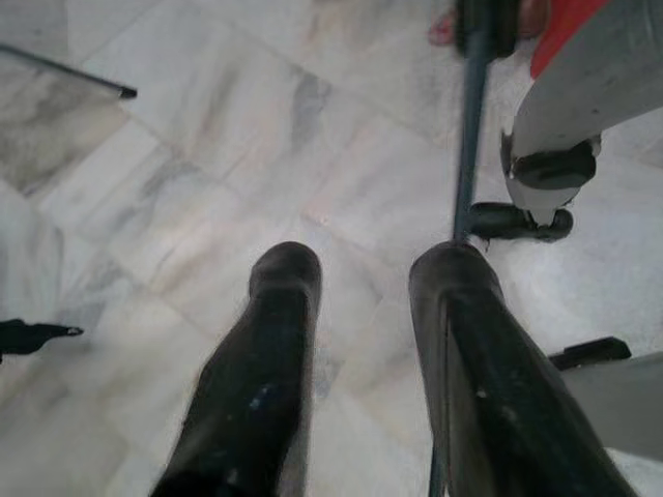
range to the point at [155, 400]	908 millimeters
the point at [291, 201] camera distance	880 millimeters
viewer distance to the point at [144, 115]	1006 millimeters
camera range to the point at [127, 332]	943 millimeters
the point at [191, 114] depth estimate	975 millimeters
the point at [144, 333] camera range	931 millimeters
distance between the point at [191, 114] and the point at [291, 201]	343 millimeters
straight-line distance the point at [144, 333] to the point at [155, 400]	148 millimeters
